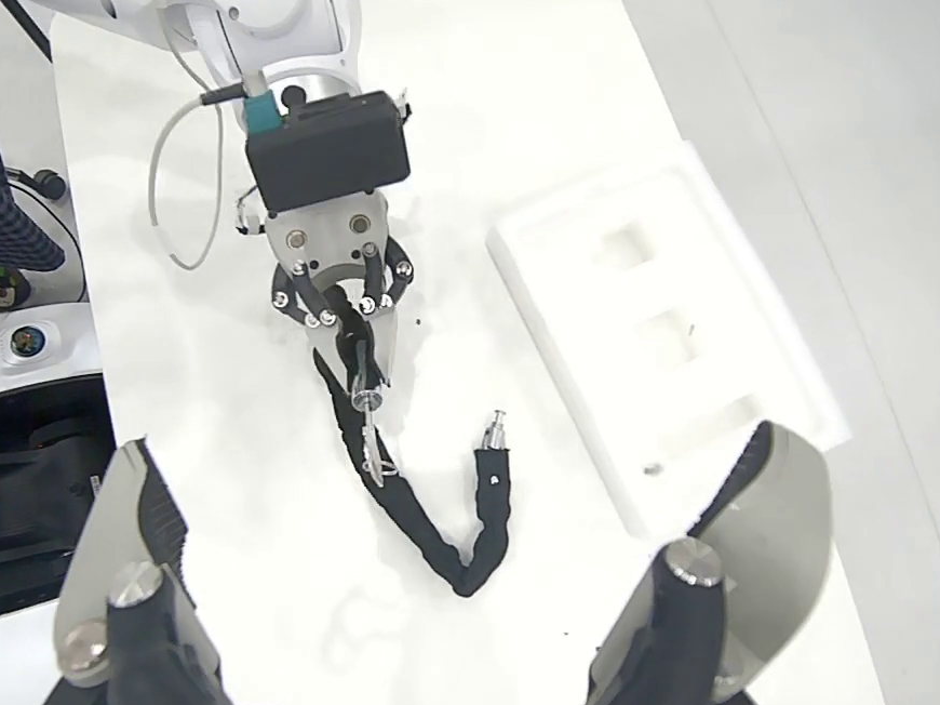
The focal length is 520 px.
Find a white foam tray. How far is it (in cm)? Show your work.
Location: (667, 338)
Endpoints: (560, 391), (771, 282)
Apparent size = √((771 − 560)² + (391 − 282)²) = 237 px
Real size ≈ 21.7 cm
Depth = focal length × real size ÷ apparent size = 520 × 21.7 ÷ 237 = 47.6 cm
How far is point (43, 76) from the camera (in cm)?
120.4
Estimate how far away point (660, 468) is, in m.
0.428
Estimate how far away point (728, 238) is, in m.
0.455
